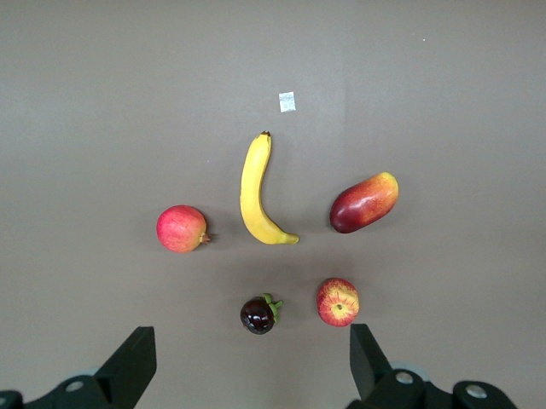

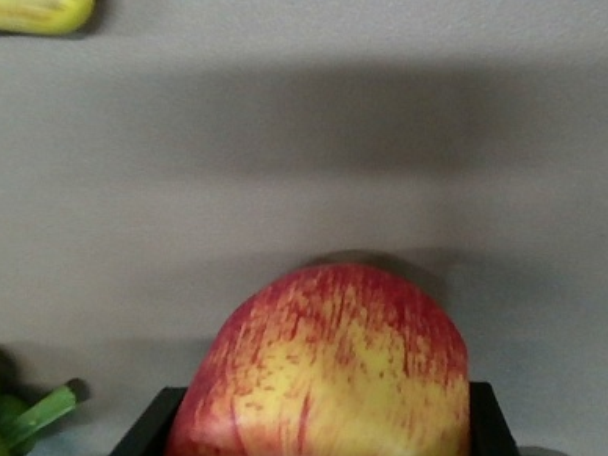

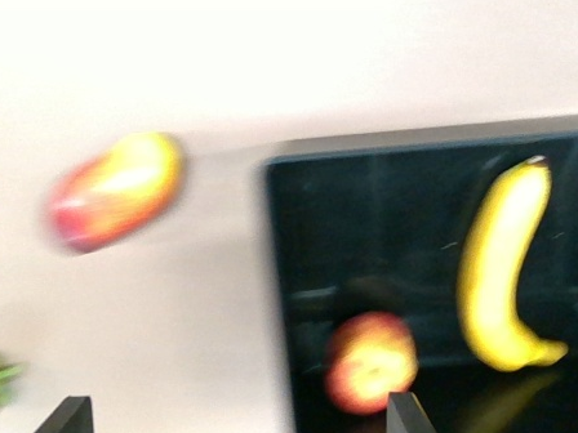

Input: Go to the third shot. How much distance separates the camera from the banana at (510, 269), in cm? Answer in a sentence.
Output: The camera depth at the banana at (510, 269) is 40.6 cm.
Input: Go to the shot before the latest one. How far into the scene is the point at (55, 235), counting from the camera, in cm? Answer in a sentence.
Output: Looking through the camera, the point at (55, 235) is about 18.0 cm away.
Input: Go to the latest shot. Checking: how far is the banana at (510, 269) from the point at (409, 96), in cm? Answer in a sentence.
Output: In the real scene, the banana at (510, 269) and the point at (409, 96) are separated by 16.1 cm, point to point.
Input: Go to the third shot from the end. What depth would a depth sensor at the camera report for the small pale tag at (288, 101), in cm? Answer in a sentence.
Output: The distance from the camera to the small pale tag at (288, 101) is 53.2 cm.
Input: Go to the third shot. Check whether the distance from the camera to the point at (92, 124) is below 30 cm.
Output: No.
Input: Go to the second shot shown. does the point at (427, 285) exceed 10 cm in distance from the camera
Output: Yes.
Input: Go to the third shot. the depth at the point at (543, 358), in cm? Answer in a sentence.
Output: The point at (543, 358) appears at a camera distance of 44.6 cm.
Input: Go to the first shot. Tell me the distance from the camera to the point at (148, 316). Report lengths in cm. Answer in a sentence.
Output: The camera sees the point at (148, 316) at a depth of 61.7 cm.
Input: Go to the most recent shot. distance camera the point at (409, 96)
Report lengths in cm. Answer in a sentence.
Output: The camera's distance to the point at (409, 96) comes out to 39.3 cm.
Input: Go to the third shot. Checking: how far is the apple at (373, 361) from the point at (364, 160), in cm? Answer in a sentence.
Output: A string stretched from the apple at (373, 361) to the point at (364, 160) would measure 16.1 cm.
